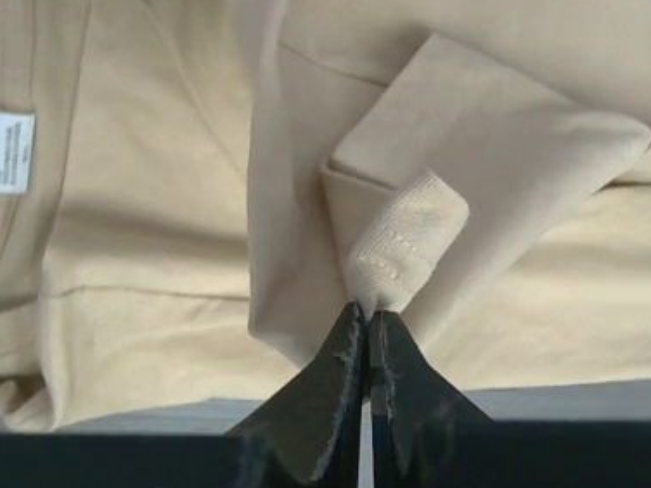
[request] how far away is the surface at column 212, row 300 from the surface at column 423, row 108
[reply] 12.5 cm
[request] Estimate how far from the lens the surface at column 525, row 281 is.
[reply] 35.0 cm
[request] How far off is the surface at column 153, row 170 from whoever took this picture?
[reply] 27.9 cm
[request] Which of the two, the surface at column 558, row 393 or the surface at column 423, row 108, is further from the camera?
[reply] the surface at column 558, row 393
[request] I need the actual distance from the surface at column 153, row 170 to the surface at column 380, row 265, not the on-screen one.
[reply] 15.8 cm
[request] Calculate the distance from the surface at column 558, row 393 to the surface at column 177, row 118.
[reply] 26.3 cm
